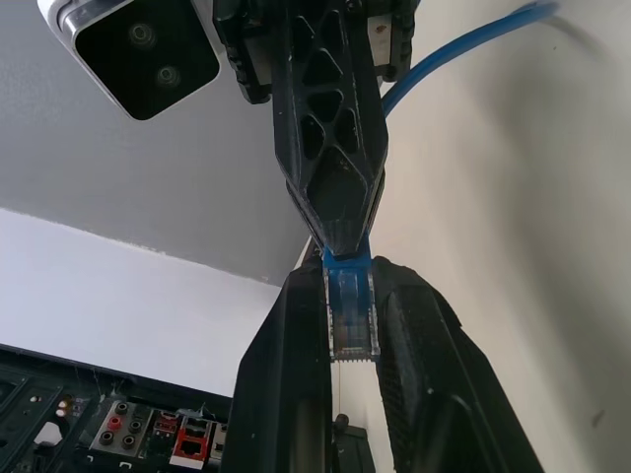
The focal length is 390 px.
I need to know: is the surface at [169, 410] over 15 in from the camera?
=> No
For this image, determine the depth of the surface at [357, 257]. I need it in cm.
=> 9.4 cm
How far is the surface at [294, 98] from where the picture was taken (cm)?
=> 9.2 cm
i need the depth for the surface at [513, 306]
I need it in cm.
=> 17.7 cm
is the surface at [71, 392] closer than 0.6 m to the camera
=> Yes
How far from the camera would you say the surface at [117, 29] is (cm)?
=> 12.3 cm
